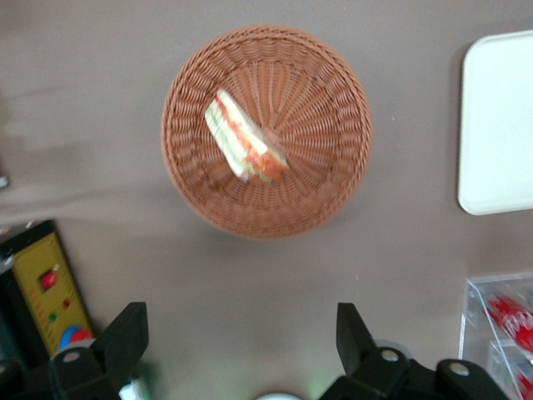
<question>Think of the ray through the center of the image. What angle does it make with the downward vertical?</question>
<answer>16 degrees</answer>
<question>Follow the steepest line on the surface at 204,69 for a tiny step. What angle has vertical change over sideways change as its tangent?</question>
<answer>56 degrees</answer>
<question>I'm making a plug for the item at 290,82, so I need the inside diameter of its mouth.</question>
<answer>274 millimetres</answer>
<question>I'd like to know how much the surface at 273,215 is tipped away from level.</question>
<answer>50 degrees</answer>
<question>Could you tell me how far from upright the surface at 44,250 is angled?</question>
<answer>2 degrees</answer>
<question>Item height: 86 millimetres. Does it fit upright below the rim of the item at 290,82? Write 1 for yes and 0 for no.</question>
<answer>0</answer>
